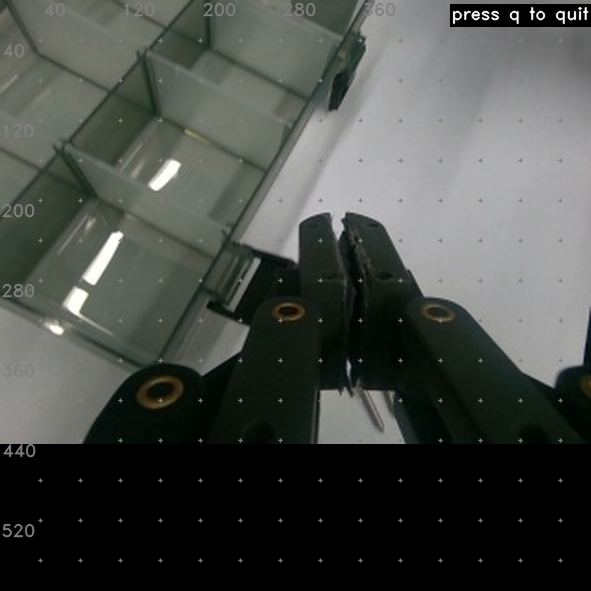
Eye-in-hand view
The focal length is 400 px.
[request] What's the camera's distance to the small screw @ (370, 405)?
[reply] Its depth is about 166 mm.
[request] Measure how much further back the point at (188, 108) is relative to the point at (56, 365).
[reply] by 25 mm
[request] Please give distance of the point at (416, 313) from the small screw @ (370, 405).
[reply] Just about 126 mm.
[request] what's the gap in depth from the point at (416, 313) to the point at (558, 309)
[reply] Around 143 mm, I think.
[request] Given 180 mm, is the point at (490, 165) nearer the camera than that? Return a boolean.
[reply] False
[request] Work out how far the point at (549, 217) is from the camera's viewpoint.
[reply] 218 mm from the camera.
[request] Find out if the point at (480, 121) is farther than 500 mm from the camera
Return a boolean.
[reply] False
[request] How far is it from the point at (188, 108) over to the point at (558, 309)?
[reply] Roughly 205 mm.
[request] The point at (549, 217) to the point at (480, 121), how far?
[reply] Just about 66 mm.
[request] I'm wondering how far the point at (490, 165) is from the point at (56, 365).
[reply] The distance is about 227 mm.
